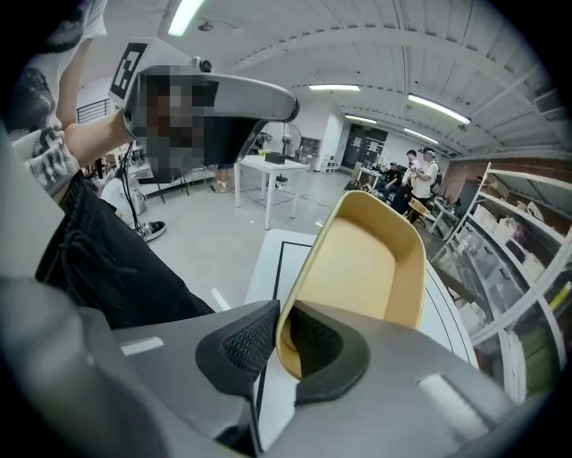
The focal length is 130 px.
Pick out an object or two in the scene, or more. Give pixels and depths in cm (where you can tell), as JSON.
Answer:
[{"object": "white table", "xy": [264, 269], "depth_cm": 31.8}, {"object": "yellow container", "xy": [366, 269]}]

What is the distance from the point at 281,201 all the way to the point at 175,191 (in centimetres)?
227.0

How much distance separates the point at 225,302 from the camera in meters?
0.96

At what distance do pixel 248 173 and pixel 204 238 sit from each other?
2.82 meters

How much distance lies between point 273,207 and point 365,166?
11.551ft

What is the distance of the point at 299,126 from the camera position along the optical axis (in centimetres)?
478.4

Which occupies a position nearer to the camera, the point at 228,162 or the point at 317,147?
the point at 228,162

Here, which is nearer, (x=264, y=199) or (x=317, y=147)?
(x=264, y=199)

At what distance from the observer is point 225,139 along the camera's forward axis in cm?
13.3

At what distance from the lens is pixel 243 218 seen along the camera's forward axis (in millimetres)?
1880

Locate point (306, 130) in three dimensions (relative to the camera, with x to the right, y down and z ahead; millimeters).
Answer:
(825, -4225, 4747)

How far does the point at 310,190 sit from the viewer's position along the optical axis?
324.6 centimetres

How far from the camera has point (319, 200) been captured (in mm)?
2786

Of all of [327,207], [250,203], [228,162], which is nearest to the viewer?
[228,162]

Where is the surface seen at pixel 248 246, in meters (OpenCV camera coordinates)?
(-0.428, 0.158, 1.476)

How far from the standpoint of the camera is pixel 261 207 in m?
2.19

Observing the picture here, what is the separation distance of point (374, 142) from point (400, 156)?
1315 millimetres

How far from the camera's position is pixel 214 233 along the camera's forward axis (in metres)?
1.56
